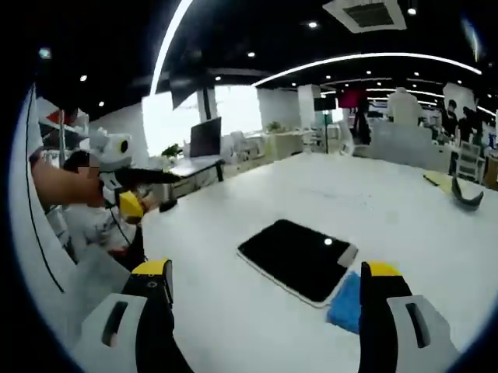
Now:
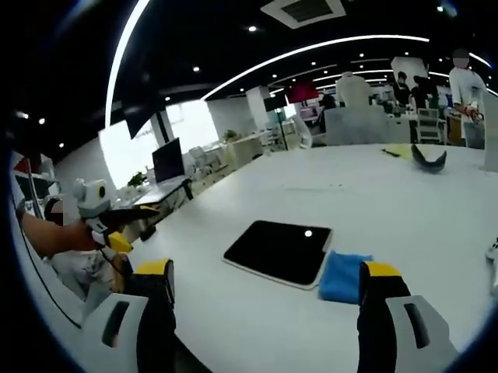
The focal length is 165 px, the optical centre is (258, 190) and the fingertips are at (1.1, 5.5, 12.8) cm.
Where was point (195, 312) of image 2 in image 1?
[199, 304]
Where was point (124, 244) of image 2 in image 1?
[135, 207]
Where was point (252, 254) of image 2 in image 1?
[268, 254]
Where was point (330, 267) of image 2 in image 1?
[346, 289]
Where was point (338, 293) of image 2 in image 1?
[348, 319]
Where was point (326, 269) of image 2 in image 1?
[342, 289]
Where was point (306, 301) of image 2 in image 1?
[314, 320]
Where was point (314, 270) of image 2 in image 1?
[329, 287]
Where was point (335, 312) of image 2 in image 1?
[342, 340]
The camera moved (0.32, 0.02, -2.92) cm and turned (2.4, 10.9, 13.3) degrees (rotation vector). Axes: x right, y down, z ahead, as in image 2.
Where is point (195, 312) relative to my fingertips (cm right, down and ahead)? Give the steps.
Same point in image 1: (199, 304)
Lens distortion: too large to triangulate
Depth by eye ≈ 24.2 cm
Right of the camera ≈ -12.5 cm
Down from the camera ≈ 24.2 cm
Offset = (right, down, depth) - fingertips = (-12.5, 24.2, 24.2) - (1.1, 5.5, 12.8) = (-13.6, 18.7, 11.4) cm
Between the fingers? no
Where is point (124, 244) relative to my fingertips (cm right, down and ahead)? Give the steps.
Same point in image 1: (135, 207)
Lens distortion: too large to triangulate
Depth by eye ≈ 17.6 cm
Right of the camera ≈ -20.1 cm
Down from the camera ≈ 8.0 cm
Offset = (right, down, depth) - fingertips = (-20.1, 8.0, 17.6) - (1.1, 5.5, 12.8) = (-21.2, 2.5, 4.8) cm
Between the fingers? no
